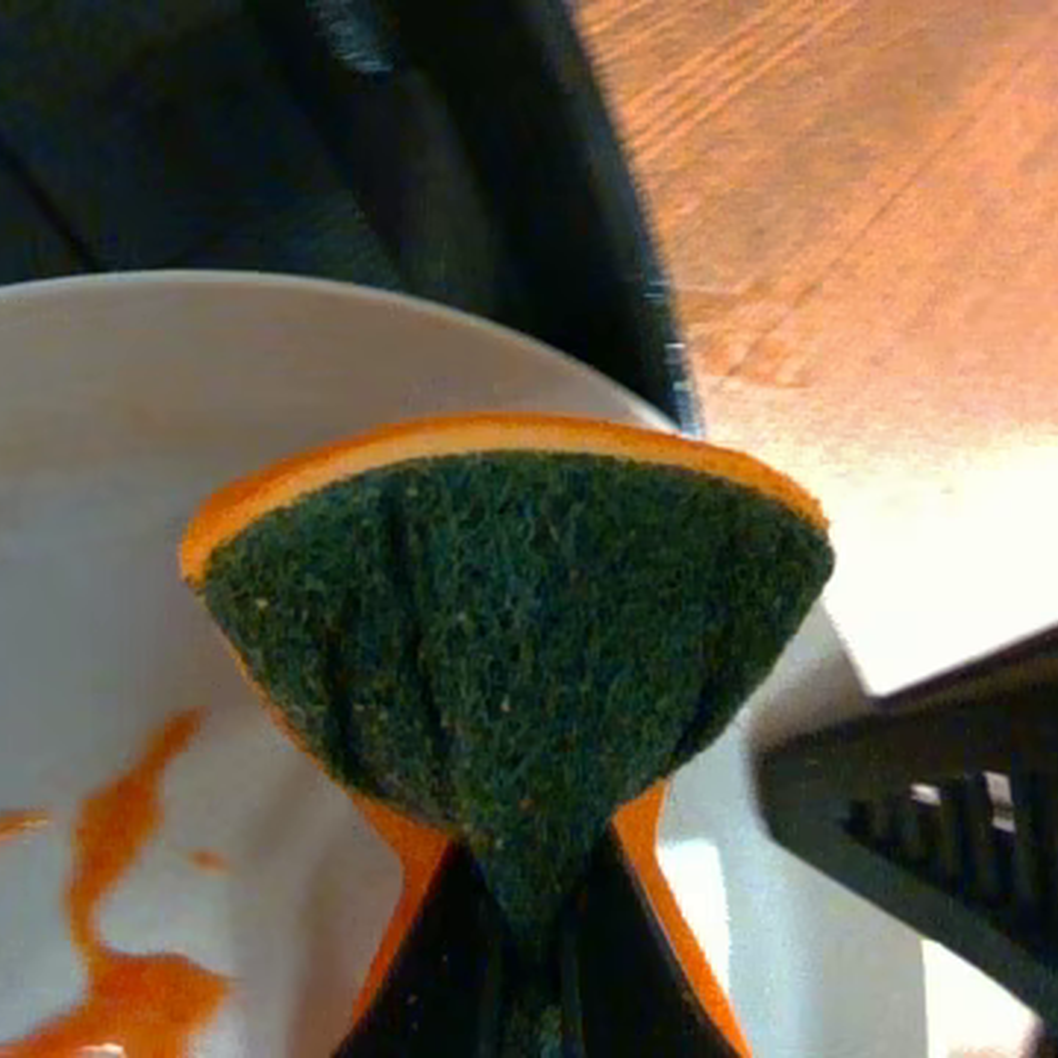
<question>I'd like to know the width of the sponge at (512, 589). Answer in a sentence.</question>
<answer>The sponge at (512, 589) measures 4.2 centimetres across.</answer>
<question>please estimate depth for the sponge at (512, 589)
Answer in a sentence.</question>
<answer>The sponge at (512, 589) is at a depth of 7.8 centimetres.</answer>
